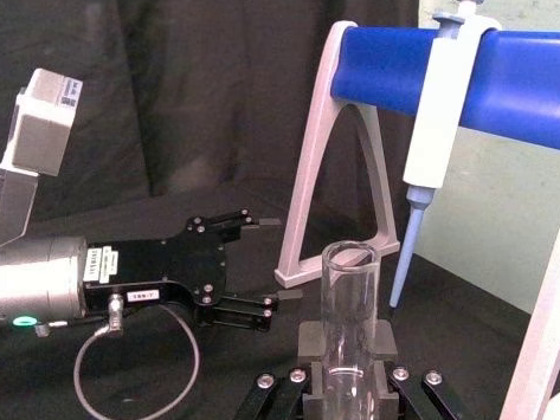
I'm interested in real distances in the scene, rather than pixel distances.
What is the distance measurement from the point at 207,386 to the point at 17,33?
51.2 cm

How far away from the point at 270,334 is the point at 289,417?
32.8 cm

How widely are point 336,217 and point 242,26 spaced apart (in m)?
0.338

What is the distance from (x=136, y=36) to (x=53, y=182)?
0.815 feet

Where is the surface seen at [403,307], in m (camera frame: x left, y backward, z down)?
(-0.129, -0.487, 0.102)

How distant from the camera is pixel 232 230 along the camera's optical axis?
0.394 m

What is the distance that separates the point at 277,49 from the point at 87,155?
0.344 metres

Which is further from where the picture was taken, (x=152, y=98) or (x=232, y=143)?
(x=232, y=143)

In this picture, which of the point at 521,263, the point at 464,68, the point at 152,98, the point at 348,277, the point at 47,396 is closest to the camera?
the point at 348,277

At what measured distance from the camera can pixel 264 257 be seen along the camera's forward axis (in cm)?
58.5

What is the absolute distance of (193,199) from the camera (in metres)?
0.766

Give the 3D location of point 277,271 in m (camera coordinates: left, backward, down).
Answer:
(0.002, -0.539, 0.070)

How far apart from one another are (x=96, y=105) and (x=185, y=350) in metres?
0.414

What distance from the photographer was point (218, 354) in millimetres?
428

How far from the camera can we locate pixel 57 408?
0.378m

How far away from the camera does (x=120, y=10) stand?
0.651m

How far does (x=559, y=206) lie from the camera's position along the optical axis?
0.698 meters

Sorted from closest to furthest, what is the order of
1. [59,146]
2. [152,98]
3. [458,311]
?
[59,146]
[458,311]
[152,98]

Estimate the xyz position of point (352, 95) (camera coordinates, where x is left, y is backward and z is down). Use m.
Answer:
(-0.069, -0.435, -0.109)

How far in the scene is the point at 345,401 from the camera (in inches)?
5.83

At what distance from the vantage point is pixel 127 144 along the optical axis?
28.63 inches

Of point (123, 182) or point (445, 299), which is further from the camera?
point (123, 182)

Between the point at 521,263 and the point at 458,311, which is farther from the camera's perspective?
the point at 521,263
